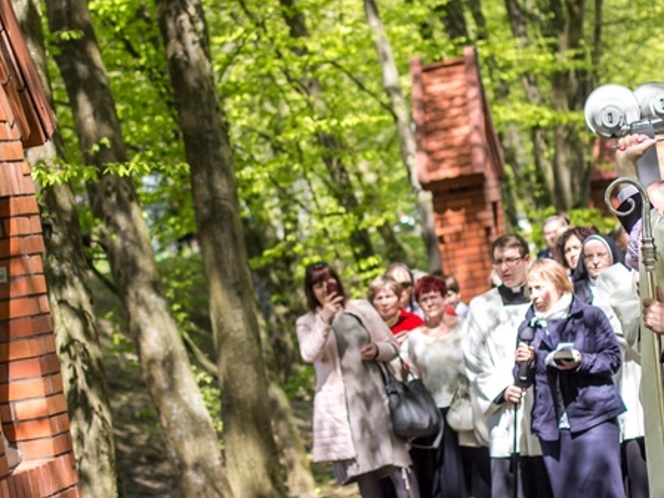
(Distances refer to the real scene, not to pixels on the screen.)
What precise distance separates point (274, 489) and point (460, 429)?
2.28m

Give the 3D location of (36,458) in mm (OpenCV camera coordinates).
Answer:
(-1411, 1002, 7428)

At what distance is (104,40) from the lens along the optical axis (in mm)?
19420

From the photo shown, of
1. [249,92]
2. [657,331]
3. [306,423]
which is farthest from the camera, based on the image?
[306,423]

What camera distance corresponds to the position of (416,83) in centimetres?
1818

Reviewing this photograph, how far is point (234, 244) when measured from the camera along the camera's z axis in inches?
551

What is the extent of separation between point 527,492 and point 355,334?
2.37 metres

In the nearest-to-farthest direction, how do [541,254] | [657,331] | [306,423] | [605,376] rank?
[657,331] → [605,376] → [541,254] → [306,423]

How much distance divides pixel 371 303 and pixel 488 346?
294 cm

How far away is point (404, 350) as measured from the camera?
522 inches

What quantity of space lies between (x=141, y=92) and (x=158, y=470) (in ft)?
17.1

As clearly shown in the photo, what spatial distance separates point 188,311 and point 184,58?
421 inches

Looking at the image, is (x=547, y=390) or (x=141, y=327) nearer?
(x=547, y=390)

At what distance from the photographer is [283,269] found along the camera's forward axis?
2197 centimetres

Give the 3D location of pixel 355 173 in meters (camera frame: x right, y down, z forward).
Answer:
(0.35, -1.11, 22.90)

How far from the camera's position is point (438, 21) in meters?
28.2

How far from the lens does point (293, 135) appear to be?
19.1 meters

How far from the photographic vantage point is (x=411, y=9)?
68.9ft

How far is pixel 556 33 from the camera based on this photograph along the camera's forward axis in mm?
27001

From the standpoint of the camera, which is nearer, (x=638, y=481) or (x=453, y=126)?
(x=638, y=481)

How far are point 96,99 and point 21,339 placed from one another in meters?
6.75

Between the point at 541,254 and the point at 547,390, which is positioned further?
the point at 541,254

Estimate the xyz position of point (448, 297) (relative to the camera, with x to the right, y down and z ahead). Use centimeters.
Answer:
(106, 44, 1400)
